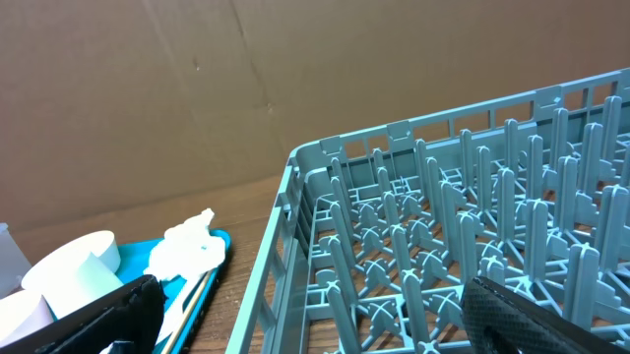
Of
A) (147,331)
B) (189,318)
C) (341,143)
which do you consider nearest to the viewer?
(147,331)

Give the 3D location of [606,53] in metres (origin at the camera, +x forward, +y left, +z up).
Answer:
(0.505, -0.469, 0.195)

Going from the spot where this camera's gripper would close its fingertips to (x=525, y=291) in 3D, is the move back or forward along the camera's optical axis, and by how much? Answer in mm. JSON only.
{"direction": "forward", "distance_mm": 168}

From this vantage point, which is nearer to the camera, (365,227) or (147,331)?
(147,331)

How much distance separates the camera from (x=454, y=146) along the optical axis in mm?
432

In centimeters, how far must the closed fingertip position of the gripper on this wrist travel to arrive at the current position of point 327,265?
28.0

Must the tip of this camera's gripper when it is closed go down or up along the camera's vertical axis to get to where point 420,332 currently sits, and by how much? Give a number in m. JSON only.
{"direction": "down", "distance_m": 0.078}

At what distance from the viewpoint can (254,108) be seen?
23.25 inches

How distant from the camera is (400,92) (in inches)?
21.98

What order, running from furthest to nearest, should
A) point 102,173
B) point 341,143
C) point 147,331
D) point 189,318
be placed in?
point 102,173, point 341,143, point 189,318, point 147,331

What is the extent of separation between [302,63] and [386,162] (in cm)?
23.3

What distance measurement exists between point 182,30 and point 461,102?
495 millimetres

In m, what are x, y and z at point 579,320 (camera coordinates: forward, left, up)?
(0.209, -0.176, -0.095)

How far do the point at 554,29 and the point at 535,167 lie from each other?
11.94 inches

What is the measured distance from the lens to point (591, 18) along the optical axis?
48.5 cm

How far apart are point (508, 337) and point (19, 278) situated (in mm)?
713

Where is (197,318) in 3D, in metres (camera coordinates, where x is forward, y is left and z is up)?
(0.344, 0.125, -0.155)

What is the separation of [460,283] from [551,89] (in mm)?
284

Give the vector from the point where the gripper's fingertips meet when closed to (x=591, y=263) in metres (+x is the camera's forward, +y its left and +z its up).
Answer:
(0.098, -0.170, -0.019)

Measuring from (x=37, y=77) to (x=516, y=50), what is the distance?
84.8 cm

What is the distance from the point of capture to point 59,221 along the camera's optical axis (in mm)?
752

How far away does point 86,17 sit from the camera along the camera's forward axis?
53.6cm

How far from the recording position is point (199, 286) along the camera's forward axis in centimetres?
38.5

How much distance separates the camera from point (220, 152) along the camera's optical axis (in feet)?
2.092

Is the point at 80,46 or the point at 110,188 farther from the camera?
the point at 110,188

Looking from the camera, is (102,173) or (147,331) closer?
(147,331)

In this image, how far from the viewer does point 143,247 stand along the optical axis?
0.506m
